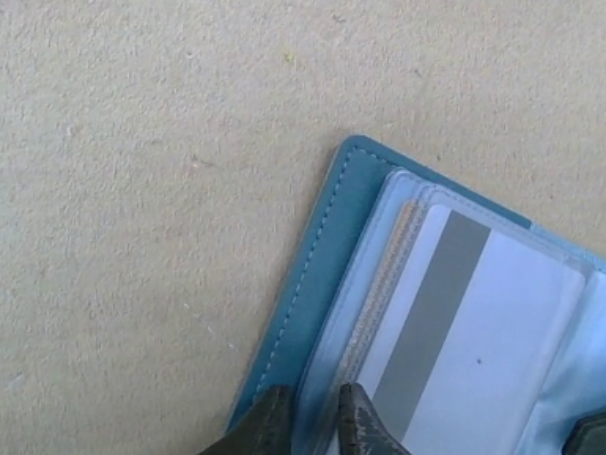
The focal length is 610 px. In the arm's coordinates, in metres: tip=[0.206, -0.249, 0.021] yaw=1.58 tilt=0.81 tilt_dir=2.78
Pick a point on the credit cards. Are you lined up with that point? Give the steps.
Credit cards: at (466, 323)
Spot straight below the gripper: (305, 394)
Offset right in the picture ~ 0.043 m
Offset up in the picture ~ 0.017 m
Picture right, in the arm's axes = (cos(yaw), sin(yaw)) = (cos(1.58), sin(1.58)) = (-0.009, 1.000)
Picture up, in the arm's axes = (-sin(yaw), cos(yaw)) = (-1.000, -0.009)
Move = offset right * picture right + offset up * picture up = 0.043 * (-0.009, 1.000) + 0.017 * (-1.000, -0.009) = (-0.017, 0.043) m
New position = tip + move = (0.206, -0.249) + (-0.017, 0.043) = (0.189, -0.206) m
Distance to move = sqrt((-0.017)**2 + 0.043**2) = 0.046 m
Lined up (within 0.02 m)? 0.046 >= 0.02, so no
